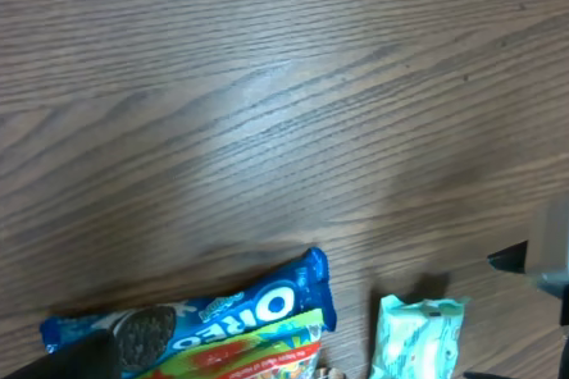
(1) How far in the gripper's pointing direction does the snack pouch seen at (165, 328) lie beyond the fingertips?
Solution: 13.2 centimeters more.
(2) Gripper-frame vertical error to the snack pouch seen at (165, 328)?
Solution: The gripper's vertical error to the snack pouch seen at (165, 328), expressed in its own frame, is 11.3 centimeters down.
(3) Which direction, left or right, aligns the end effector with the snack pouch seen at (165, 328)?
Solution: Left for the snack pouch seen at (165, 328).
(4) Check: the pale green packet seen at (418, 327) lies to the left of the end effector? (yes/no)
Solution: no
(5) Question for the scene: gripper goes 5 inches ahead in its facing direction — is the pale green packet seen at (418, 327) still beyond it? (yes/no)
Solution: yes
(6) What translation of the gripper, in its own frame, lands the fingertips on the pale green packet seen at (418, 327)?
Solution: The gripper should go 6.6 centimeters to the right, 15.3 centimeters down and 17.7 centimeters forward.
